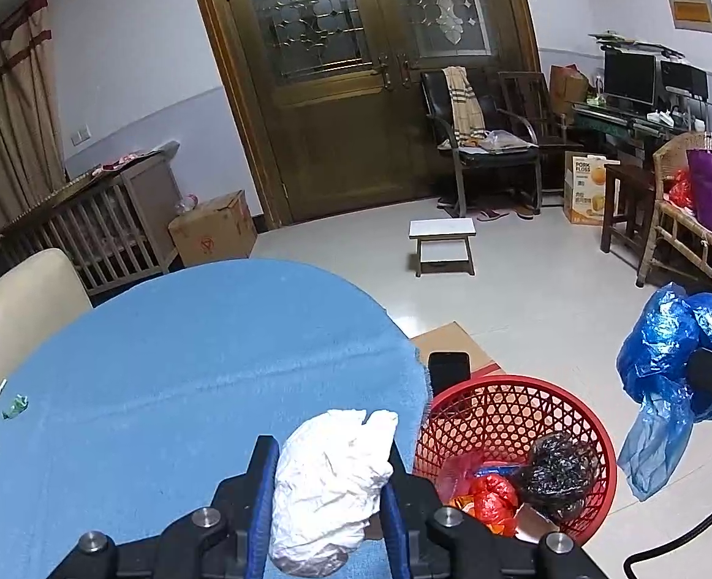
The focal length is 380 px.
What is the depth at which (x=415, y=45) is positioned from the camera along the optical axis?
6.974 ft

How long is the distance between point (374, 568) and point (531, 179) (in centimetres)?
248.2

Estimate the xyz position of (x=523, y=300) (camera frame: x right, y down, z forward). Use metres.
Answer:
(0.693, 0.025, 1.451)

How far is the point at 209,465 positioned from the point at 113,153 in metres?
2.724

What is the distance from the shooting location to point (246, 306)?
0.581m

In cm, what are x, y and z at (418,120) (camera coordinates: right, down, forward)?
(44.8, -118.2, 240.6)

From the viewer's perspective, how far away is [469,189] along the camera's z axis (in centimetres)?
254.3

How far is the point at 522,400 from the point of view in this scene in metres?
0.419

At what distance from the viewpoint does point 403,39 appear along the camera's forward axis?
2.103 meters

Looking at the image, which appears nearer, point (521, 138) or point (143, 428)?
point (143, 428)

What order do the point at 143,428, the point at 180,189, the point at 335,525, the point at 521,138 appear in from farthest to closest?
the point at 180,189 → the point at 521,138 → the point at 143,428 → the point at 335,525

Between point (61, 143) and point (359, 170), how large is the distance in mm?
2274

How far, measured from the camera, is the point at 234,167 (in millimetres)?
2411

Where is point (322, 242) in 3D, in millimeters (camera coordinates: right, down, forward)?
(-199, -285, 2282)

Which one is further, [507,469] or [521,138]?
[521,138]

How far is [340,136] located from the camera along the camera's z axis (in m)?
2.430

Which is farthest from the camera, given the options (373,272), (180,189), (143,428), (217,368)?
(180,189)

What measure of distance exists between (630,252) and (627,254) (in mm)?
42

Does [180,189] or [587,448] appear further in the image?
[180,189]

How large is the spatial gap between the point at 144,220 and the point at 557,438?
215.1 cm

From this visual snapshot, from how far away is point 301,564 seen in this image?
7.6 centimetres

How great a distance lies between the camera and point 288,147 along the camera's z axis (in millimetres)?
2427

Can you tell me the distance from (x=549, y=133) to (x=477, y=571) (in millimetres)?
2902
